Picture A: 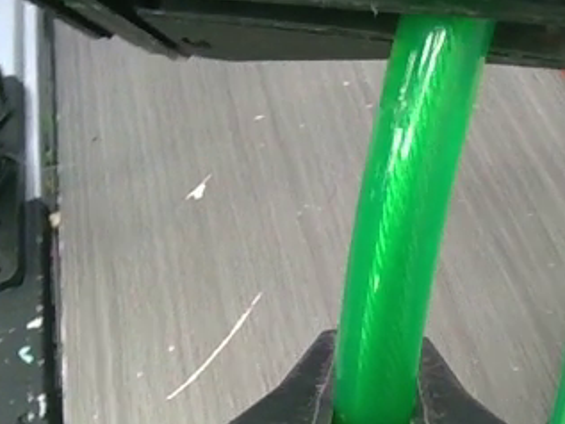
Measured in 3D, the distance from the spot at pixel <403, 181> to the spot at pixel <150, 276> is 38 centimetres.
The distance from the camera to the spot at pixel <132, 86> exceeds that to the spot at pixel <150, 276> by 11 centimetres.
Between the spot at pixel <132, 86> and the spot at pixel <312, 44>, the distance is 48 centimetres.
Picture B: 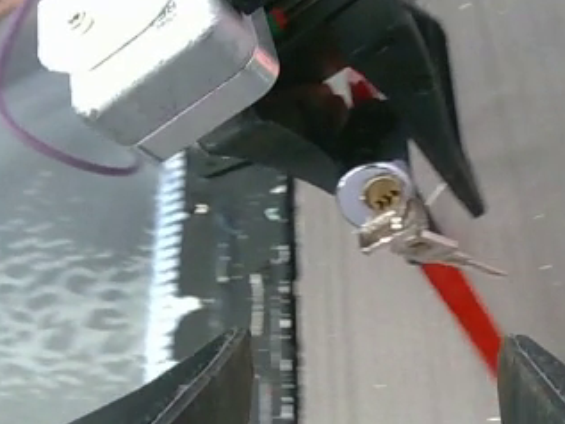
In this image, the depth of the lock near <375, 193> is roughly 22 centimetres.
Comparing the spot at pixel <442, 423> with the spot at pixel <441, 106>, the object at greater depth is the spot at pixel <442, 423>.
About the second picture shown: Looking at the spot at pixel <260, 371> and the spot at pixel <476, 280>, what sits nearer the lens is the spot at pixel <476, 280>.
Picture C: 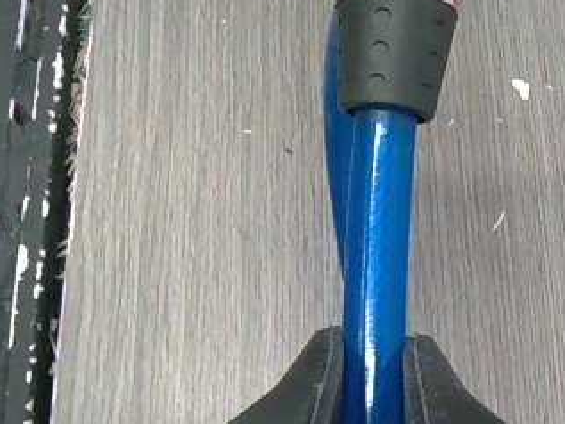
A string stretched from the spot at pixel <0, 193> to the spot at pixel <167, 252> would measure 7 centimetres.
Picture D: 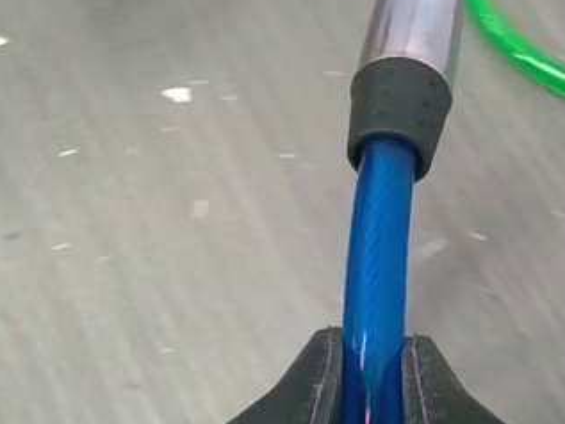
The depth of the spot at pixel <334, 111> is 36 centimetres.
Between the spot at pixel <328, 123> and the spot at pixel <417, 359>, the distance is 25 centimetres.
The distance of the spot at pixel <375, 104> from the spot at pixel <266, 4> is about 27 centimetres.
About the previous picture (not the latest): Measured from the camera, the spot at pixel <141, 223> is 30 centimetres away.
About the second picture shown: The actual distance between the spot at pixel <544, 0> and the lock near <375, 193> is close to 35 centimetres.
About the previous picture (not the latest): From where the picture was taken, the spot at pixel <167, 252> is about 29 centimetres away.
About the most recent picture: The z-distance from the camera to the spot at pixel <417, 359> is 12 centimetres.
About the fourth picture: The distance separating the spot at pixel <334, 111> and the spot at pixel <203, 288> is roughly 11 centimetres.
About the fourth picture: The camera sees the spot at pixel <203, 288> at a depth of 34 centimetres.
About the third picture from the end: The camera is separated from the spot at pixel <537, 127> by 45 centimetres.
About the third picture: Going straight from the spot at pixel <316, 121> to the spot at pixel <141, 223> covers 8 centimetres.
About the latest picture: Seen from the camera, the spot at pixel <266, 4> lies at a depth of 39 centimetres.
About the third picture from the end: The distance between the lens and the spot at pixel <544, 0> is 49 centimetres.
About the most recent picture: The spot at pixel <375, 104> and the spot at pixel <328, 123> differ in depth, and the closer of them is the spot at pixel <375, 104>.
